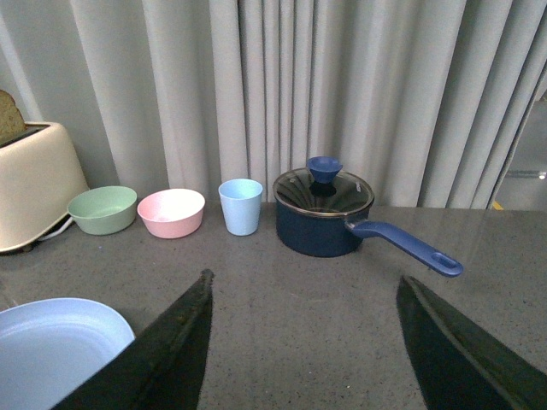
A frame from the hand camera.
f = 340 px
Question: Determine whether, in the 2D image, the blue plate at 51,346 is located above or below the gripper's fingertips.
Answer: below

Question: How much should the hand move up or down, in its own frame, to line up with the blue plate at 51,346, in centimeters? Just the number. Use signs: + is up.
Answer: -25.7

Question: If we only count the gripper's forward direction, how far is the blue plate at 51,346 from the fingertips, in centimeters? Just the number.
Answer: 17.7

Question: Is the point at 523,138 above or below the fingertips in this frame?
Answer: above

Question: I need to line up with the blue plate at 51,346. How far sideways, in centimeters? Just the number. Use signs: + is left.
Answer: 26.1

